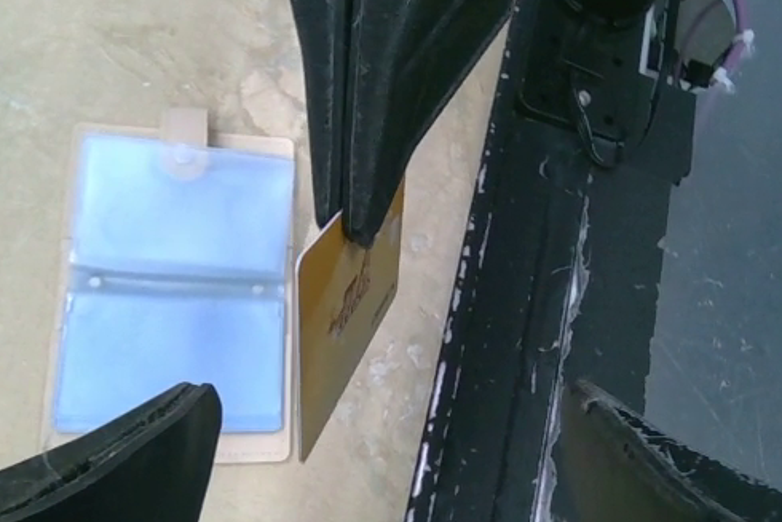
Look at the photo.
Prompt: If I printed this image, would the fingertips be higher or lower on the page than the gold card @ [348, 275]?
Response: lower

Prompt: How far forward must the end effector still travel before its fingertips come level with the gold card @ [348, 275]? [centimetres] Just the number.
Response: 3

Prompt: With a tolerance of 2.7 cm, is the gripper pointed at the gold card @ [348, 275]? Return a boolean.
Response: true

